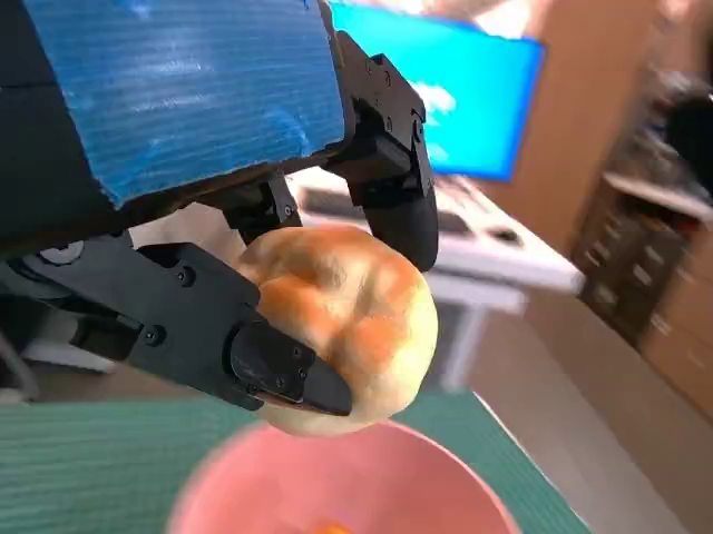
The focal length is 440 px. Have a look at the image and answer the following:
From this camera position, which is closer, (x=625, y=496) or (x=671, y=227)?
(x=625, y=496)

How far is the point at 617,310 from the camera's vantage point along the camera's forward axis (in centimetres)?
253.3

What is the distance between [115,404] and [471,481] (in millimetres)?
325

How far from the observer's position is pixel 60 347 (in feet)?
4.56

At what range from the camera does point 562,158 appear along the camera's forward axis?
121.25 inches

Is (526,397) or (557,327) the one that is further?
(557,327)

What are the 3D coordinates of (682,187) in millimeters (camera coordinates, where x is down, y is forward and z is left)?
(-486, 2547, -1928)

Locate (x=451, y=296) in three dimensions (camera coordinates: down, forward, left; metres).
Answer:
(0.064, 1.052, -0.232)

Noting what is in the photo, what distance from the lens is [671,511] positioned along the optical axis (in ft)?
4.55

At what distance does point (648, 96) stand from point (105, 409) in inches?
137.14

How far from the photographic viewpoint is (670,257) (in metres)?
2.27

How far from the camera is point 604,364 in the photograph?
217.1 cm

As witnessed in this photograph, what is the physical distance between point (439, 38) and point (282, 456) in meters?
1.04

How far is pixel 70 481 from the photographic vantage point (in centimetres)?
32.7

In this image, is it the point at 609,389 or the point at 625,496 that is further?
the point at 609,389

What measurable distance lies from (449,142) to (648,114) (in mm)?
2513

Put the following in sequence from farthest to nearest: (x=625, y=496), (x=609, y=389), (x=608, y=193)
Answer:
(x=608, y=193) > (x=609, y=389) > (x=625, y=496)

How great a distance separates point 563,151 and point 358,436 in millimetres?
3254

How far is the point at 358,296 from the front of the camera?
145 millimetres

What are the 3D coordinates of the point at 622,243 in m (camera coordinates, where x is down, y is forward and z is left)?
(-0.164, 2.644, -1.629)

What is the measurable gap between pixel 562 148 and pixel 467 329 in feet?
7.56

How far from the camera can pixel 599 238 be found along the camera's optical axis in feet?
9.32

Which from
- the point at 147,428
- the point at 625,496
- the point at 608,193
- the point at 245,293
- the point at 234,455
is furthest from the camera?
the point at 608,193
